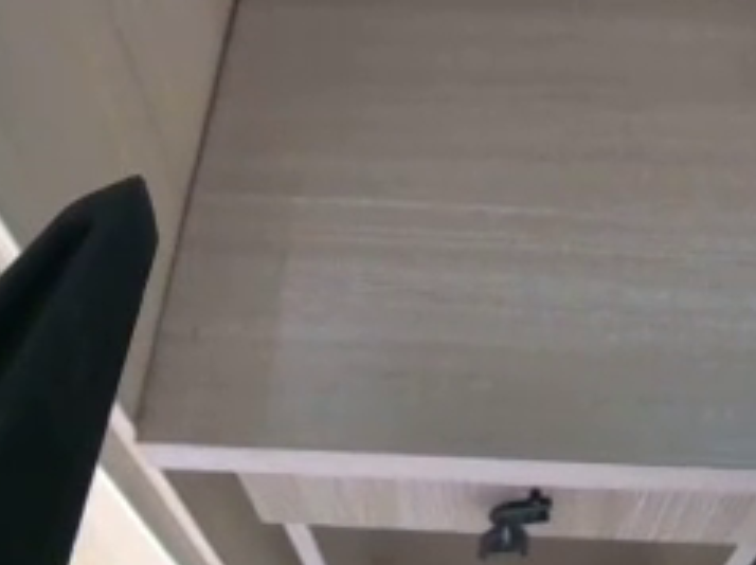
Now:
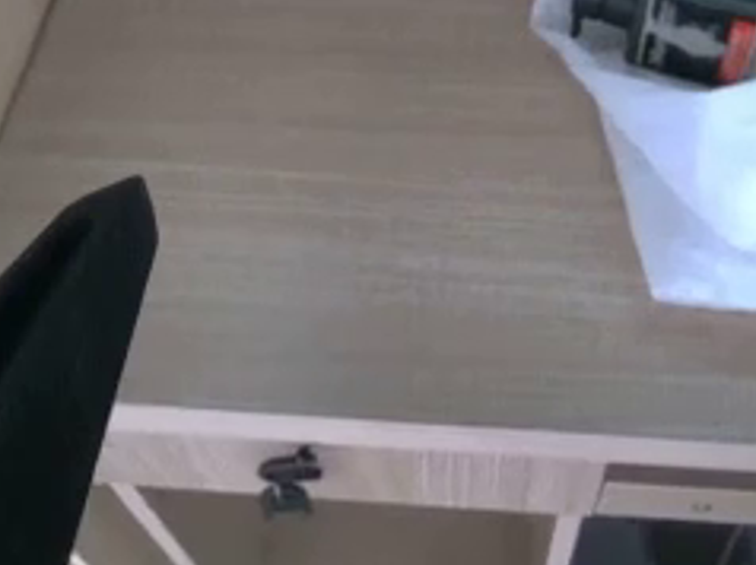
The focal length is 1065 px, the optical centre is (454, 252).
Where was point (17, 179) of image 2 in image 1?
[221, 218]
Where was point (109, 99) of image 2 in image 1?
[303, 134]
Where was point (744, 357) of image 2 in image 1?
out of view
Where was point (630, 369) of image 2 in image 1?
out of view
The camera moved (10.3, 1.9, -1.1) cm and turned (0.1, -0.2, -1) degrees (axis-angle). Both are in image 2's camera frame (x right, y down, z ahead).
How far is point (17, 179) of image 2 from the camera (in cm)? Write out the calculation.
Same point in image 1: (221, 218)
Lens distortion: small
With the camera's turn undone = (221, 218) rotated by (-0.1, 0.2, 1) degrees = (226, 216)
Shift in x = 226 - 17 = 209 px
Pixels from centre = 226 - 454 = -228 px
Depth = (focal length · move right - pixels from centre · move ahead) / shift = (1065 · 10.3 - (-228) · (-1.1)) / 209 = (10969.5 - 250.8) / 209 = 10718.7 / 209 = 51.3 cm
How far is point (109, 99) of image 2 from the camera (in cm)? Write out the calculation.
Same point in image 1: (303, 134)
Lens distortion: small
With the camera's turn undone = (303, 134) rotated by (-0.1, 0.2, 1) degrees = (309, 133)
Shift in x = 309 - 109 = 200 px
Pixels from centre = 309 - 454 = -145 px
Depth = (focal length · move right - pixels from centre · move ahead) / shift = (1065 · 10.3 - (-145) · (-1.1)) / 200 = (10969.5 - 159.5) / 200 = 10810 / 200 = 54.0 cm
